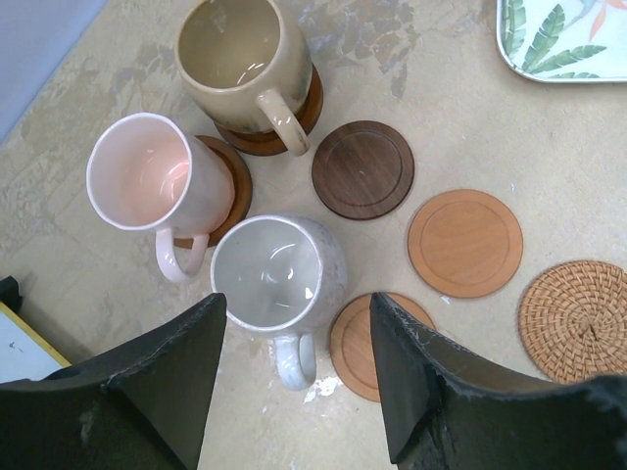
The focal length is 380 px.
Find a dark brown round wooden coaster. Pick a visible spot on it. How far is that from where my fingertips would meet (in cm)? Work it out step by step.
Where the fingertips would meet: at (297, 302), depth: about 14.8 cm
Dark brown round wooden coaster: at (362, 168), depth: about 33.5 cm
Forward = object depth - fingertip depth = 33.5 - 14.8 = 18.7 cm
Right of the fingertips: about 4.7 cm
Down from the fingertips: about -8.6 cm
Distance = sqrt(forward^2 + right^2 + down^2) = sqrt(18.7^2 + 4.7^2 + (-8.6)^2) = 21.1 cm
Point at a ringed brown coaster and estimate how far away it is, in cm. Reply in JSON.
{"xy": [573, 307], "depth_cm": 29.1}
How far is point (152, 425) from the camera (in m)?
0.081
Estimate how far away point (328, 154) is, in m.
0.343
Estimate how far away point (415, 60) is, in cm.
34.3
